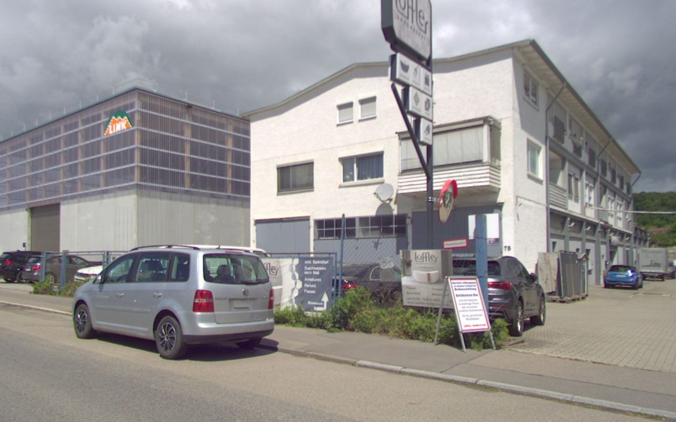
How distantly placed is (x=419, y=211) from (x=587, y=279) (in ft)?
28.1

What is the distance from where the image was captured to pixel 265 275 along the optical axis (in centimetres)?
785

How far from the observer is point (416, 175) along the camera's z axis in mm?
20965

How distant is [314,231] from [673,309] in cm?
1464

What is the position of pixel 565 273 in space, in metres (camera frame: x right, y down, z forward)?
(8.48, 2.31, 19.81)

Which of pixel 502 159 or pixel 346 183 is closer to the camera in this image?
pixel 502 159

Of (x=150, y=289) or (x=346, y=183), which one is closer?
(x=150, y=289)

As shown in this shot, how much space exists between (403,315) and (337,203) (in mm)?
15053

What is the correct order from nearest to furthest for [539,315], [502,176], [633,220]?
1. [539,315]
2. [502,176]
3. [633,220]

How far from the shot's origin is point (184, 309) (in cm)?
686

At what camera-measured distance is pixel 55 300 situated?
1629cm

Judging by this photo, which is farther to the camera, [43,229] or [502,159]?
[43,229]

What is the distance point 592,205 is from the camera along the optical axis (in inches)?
1371

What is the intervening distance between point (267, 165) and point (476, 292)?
20.4 meters

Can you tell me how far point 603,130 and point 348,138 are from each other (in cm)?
1874

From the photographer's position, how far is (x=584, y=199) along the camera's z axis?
31755 millimetres

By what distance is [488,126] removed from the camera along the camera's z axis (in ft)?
64.6

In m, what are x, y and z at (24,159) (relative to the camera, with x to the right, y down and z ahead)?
(-32.88, -5.36, 50.39)

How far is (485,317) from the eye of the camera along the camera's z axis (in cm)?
816

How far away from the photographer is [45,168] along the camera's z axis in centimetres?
4089

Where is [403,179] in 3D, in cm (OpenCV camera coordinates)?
(266, -124, 2128)

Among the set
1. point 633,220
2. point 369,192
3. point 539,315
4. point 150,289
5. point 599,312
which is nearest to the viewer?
point 150,289

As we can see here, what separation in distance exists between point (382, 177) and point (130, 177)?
1856cm
